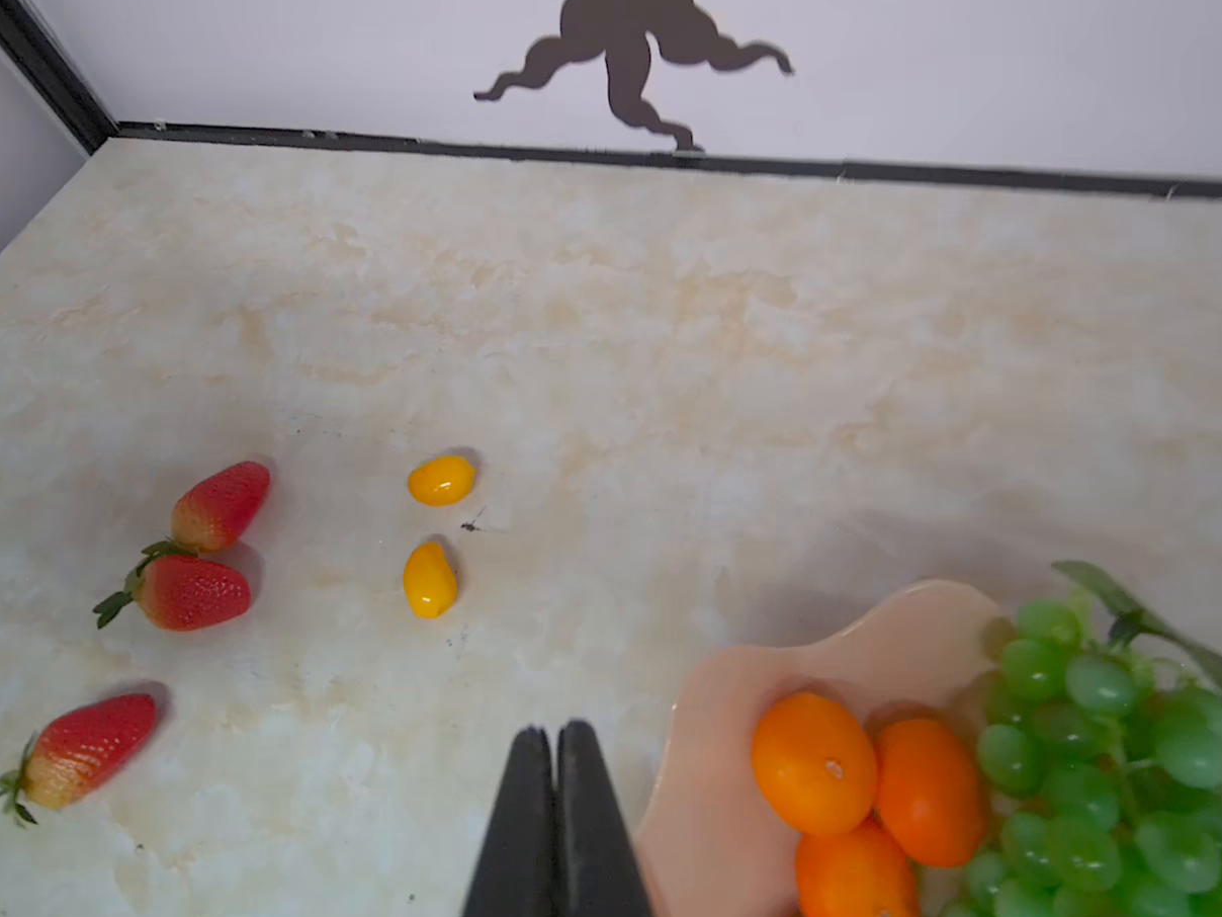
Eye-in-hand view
Input: How far from the fruit bowl at [901, 663] is the small orange fruit at [814, 764]?
A. 0.109 m B. 0.214 m C. 0.055 m
Output: C
Input: Set the gripper width for the small orange fruit at [814, 764]: how wide is it?
A. 0.026 m B. 0.043 m C. 0.016 m D. 0.010 m
Output: B
Input: Camera distance of the small orange fruit at [814, 764]?
A. 0.243 m B. 0.126 m
Output: A
